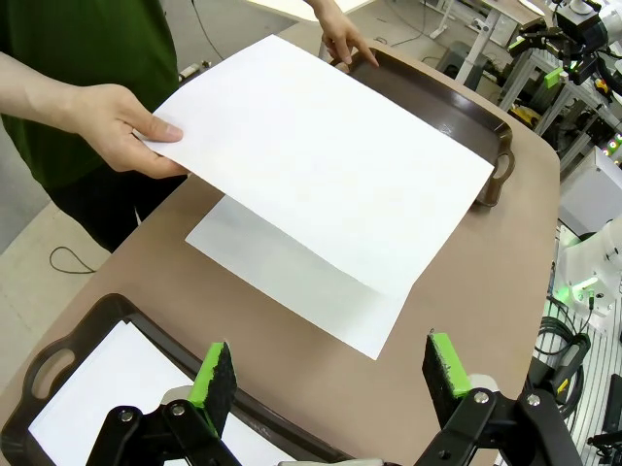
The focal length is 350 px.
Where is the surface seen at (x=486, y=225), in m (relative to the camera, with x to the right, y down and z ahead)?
(0.307, -0.020, 0.557)

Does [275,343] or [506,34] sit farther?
[506,34]

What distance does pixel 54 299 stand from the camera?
47.34 inches

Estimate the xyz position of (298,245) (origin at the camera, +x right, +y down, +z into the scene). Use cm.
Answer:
(-1.4, 1.1, 47.9)

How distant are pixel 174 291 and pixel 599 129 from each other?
8.357 feet

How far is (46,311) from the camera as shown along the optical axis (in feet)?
3.835

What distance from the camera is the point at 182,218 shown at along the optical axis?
469mm

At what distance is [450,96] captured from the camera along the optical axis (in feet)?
2.290

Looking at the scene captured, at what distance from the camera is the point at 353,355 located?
417 millimetres

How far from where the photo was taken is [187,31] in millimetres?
1673

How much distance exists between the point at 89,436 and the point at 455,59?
2368 millimetres

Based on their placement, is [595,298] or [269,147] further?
[595,298]

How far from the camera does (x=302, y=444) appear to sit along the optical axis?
1.133 ft

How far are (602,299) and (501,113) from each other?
1.763 feet

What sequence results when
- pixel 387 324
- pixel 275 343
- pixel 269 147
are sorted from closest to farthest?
pixel 269 147, pixel 275 343, pixel 387 324

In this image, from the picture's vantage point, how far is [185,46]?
1.729 m

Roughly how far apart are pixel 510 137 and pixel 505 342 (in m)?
0.446

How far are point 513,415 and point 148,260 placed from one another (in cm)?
44.1

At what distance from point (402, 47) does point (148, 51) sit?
8.382 ft

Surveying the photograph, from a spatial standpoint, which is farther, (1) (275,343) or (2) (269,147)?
(1) (275,343)

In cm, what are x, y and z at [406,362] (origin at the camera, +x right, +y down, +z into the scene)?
(12.5, 16.2, 42.2)

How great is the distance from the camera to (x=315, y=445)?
0.339m

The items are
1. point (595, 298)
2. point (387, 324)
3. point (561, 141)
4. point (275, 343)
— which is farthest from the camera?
point (561, 141)
